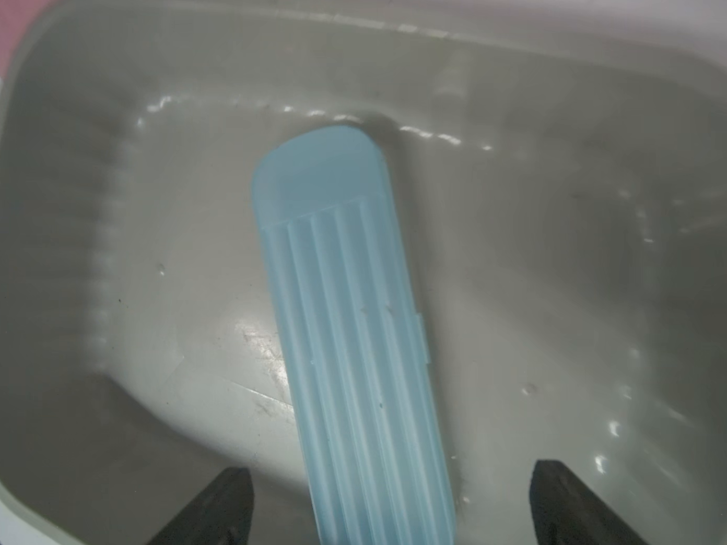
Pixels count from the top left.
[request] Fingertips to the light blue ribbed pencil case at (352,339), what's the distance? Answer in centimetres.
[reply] 7.6 cm, roughly.
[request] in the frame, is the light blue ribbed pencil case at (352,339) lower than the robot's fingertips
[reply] No.
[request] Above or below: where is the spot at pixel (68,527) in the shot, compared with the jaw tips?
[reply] In the shot, the spot at pixel (68,527) is below the jaw tips.
